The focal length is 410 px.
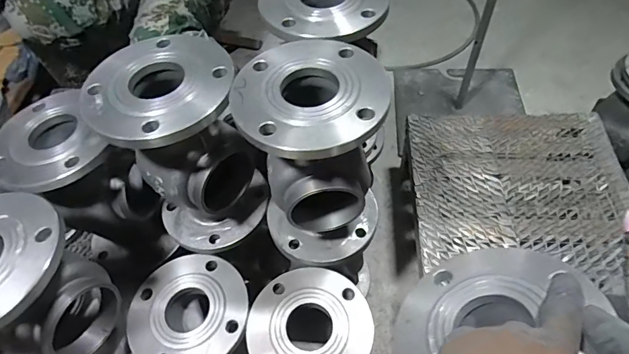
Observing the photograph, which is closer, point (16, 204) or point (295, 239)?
point (16, 204)

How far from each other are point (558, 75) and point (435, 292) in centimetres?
113.5

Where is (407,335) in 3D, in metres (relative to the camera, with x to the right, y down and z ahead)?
(0.085, 0.145, 0.377)

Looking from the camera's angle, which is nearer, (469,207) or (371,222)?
(371,222)

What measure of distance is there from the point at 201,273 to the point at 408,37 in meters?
1.101

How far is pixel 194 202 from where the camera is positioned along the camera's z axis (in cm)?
54.9

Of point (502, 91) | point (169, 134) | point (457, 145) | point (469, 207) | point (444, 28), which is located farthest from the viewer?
point (444, 28)

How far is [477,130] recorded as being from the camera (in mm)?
873

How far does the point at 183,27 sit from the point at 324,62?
0.478 metres

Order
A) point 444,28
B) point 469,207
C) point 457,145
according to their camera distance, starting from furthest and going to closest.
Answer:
point 444,28 > point 457,145 > point 469,207

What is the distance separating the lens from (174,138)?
18.88 inches

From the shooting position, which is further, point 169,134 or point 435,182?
point 435,182

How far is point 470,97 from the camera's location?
1197 mm

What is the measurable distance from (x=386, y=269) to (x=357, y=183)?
451 mm

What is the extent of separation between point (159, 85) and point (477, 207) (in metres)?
0.581

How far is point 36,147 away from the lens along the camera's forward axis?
0.558 m

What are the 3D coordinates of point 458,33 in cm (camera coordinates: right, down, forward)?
(47.0, -47.0, 135.4)

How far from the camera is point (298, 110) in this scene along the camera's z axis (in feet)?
1.436

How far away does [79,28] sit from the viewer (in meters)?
0.975

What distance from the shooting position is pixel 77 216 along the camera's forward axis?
593 mm

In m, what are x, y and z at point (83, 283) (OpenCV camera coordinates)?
(-0.291, 0.135, 0.523)

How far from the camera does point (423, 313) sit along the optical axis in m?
0.384

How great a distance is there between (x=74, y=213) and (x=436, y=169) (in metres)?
0.635
